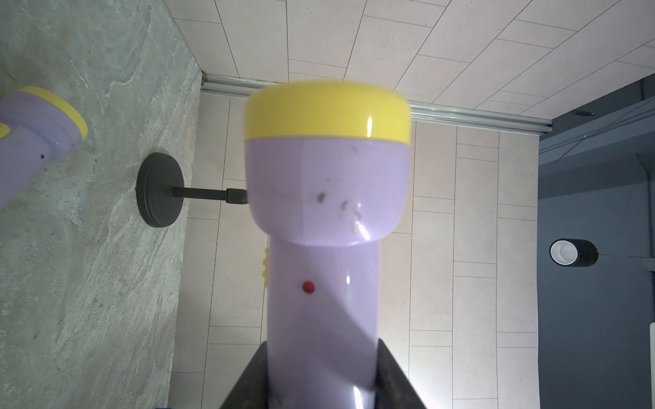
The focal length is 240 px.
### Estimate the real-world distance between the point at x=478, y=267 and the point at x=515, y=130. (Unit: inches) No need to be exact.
15 in.

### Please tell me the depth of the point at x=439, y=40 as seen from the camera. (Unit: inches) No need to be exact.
18 in.

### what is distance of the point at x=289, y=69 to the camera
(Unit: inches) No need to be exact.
22 in.

